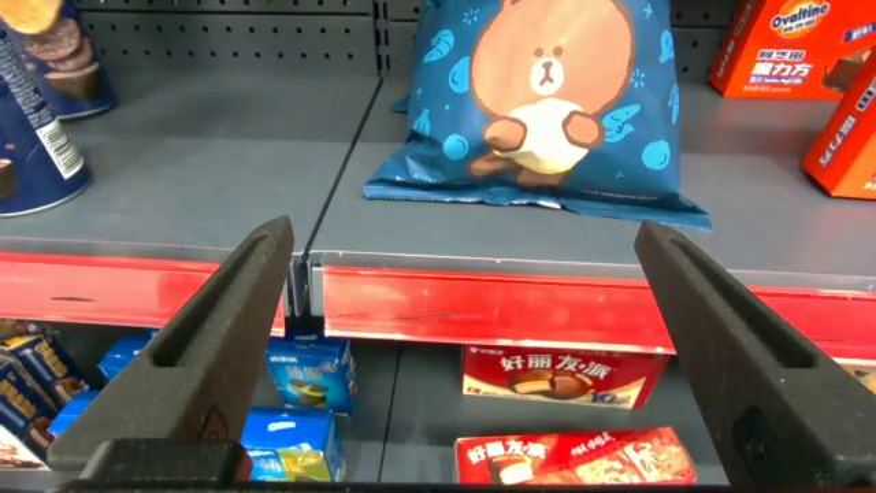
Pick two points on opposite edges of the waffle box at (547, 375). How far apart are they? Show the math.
True size ≈ 25.2 cm
Edge pixels: (463, 371), (655, 382)
Apparent size = √((655 - 463)² + (382 - 371)²) = 192 px
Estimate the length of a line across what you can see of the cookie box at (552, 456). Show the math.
True size ≈ 24.2 cm
Edge pixels: (456, 456), (687, 456)
Apparent size = 687 - 456 = 231 px
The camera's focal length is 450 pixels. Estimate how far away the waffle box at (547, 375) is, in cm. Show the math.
Distance = focal length × true size / apparent size = 450 × 25.2 / 192 = 59.1 cm
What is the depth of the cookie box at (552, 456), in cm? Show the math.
Distance = focal length × true size / apparent size = 450 × 24.2 / 231 = 47.1 cm
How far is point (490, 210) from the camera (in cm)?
28.8
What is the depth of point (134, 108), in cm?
40.5
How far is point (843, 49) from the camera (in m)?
0.401
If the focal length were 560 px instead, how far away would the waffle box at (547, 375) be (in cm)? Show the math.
Distance = focal length × true size / apparent size = 560 × 25.2 / 192 = 73.5 cm
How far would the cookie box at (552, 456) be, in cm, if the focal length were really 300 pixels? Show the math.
Distance = focal length × true size / apparent size = 300 × 24.2 / 231 = 31.4 cm
